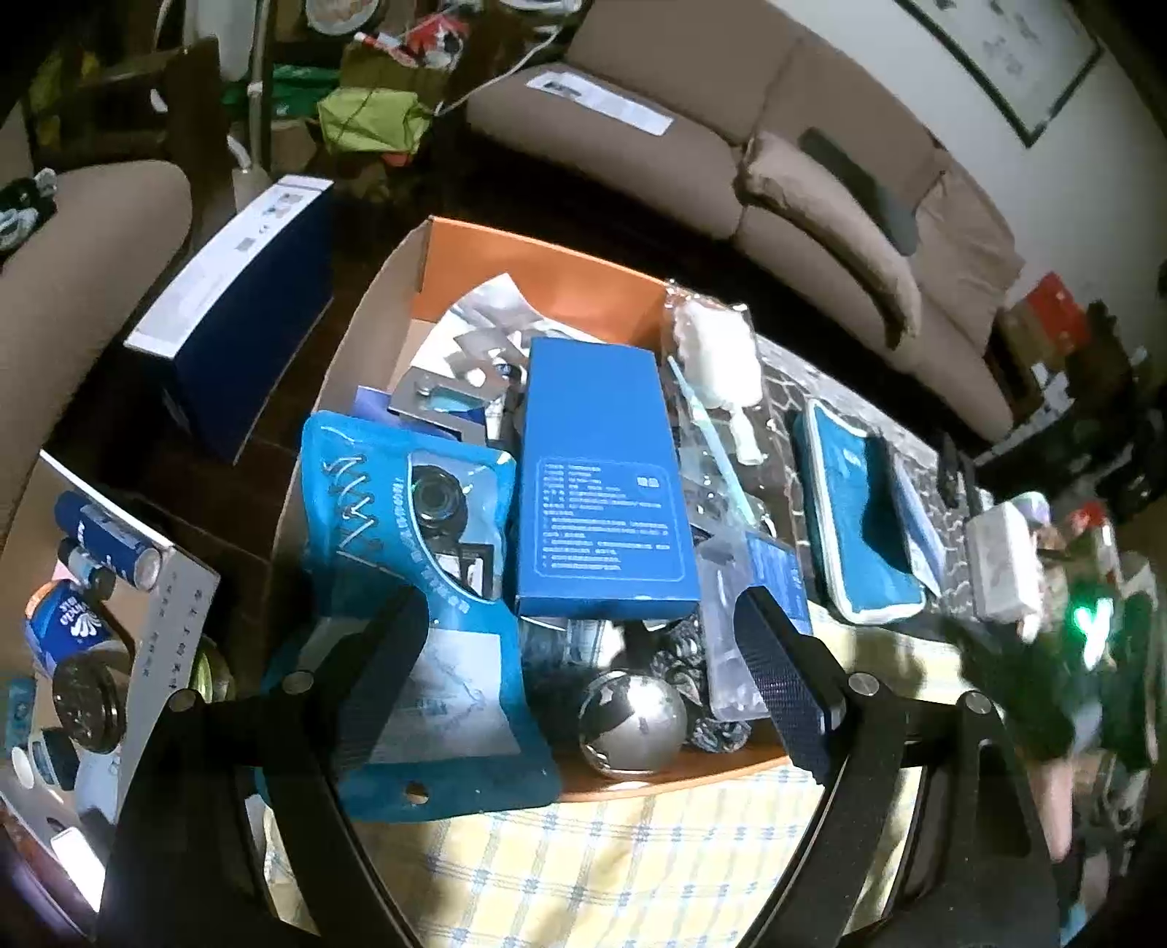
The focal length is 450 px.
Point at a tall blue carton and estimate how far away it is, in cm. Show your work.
Location: (601, 475)
Endpoints: (519, 478), (681, 481)
Size in pixels = sqrt((681 - 519)**2 + (481 - 478)**2) = 162 px
True size ~ 7.4 cm
Depth = focal length * true size / size in pixels = 450 * 7.4 / 162 = 20.6 cm
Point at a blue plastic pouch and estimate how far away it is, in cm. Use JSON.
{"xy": [365, 521], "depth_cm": 15.2}
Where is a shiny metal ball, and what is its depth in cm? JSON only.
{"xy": [630, 717], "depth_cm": 15.8}
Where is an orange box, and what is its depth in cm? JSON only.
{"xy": [540, 251], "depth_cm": 26.8}
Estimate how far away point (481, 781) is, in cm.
11.7
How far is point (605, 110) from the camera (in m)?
0.703
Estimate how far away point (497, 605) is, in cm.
17.3
